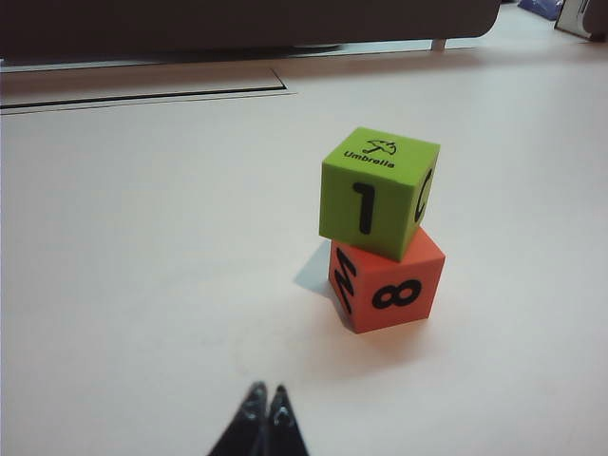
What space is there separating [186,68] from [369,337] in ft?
1.771

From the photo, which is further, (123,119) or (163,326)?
(123,119)

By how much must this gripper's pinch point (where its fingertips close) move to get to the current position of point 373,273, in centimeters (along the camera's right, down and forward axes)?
(4.3, -1.4, 14.0)

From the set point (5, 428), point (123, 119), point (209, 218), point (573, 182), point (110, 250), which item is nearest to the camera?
point (5, 428)

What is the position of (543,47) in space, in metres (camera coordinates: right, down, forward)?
(0.442, -0.346, 0.826)

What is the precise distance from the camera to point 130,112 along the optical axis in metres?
0.514

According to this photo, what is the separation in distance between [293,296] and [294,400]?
2.91 inches

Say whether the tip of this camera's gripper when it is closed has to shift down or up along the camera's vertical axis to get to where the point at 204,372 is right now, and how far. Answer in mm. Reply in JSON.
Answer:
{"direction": "down", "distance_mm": 41}

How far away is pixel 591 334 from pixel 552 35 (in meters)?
0.870

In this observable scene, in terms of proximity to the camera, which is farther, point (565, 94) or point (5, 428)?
point (565, 94)

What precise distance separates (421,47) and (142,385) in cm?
76.3

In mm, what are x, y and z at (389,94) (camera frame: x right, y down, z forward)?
(106, -187, 598)

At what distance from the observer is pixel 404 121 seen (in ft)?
1.729

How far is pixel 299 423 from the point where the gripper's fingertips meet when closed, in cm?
13.6

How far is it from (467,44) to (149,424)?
0.845m

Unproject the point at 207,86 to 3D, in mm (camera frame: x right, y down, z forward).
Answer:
(-143, -195, 591)

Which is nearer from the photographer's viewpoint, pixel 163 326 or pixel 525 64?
pixel 163 326

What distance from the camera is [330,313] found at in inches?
10.85

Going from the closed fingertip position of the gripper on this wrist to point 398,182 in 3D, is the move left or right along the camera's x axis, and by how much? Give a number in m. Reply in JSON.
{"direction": "right", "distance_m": 0.052}

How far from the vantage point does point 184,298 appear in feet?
0.924

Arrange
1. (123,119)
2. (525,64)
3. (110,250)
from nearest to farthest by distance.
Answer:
(110,250) < (123,119) < (525,64)

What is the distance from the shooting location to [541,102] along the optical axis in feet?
1.945

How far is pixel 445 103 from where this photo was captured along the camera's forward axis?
0.579 metres

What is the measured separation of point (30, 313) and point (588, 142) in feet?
1.849

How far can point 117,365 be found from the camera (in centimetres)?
24.0

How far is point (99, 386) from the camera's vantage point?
0.755 ft

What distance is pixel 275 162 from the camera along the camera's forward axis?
43.1 centimetres
